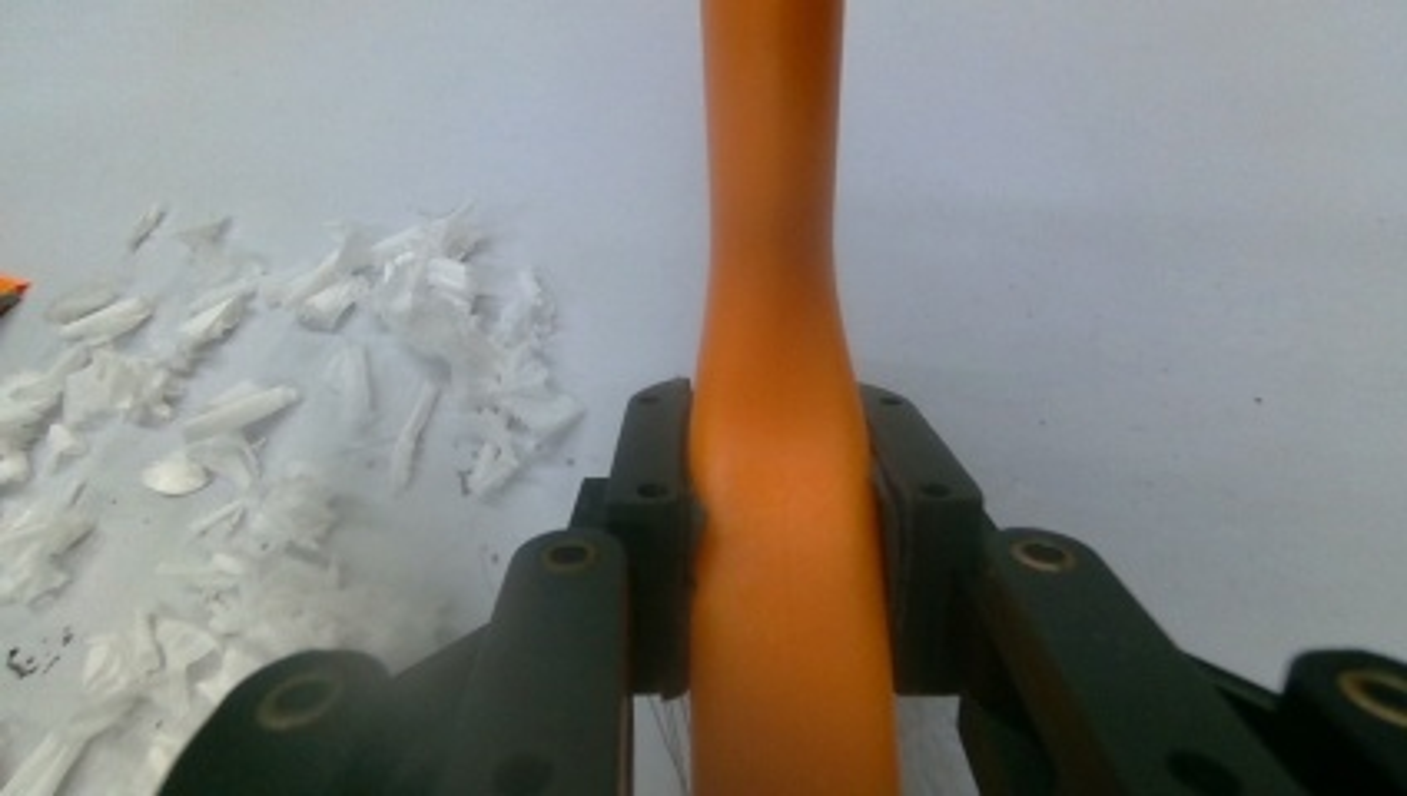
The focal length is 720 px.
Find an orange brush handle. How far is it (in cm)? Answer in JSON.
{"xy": [788, 668], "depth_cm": 7.1}
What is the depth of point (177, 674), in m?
0.182
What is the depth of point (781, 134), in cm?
9.1
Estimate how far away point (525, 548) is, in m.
0.073
